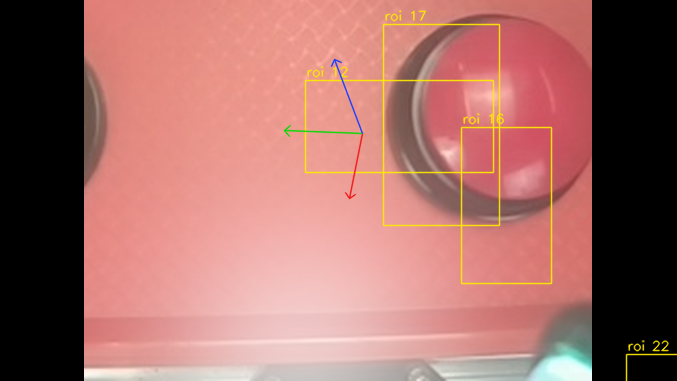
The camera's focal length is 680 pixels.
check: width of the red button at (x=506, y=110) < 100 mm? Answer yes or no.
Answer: Yes.
